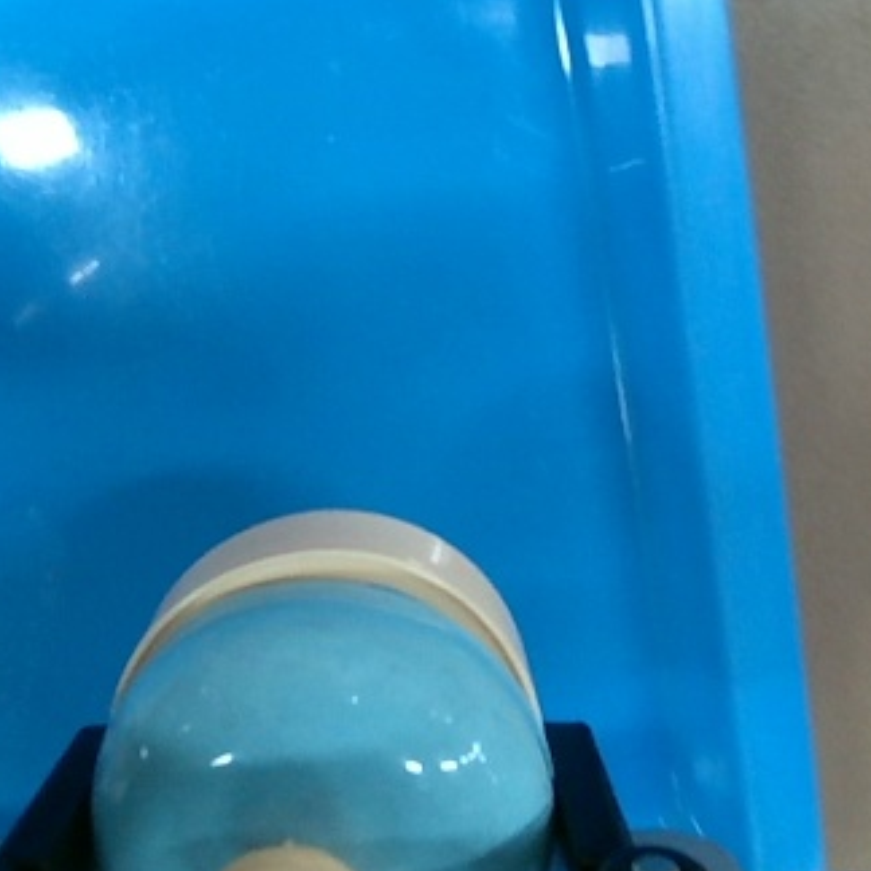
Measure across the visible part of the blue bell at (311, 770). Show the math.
Physical size ≈ 5.5 cm
Edges: (98, 770), (552, 770)
Size in the image = 552 − 98 = 454 px
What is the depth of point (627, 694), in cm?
23.2
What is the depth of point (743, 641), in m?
0.195
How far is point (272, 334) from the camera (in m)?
0.217
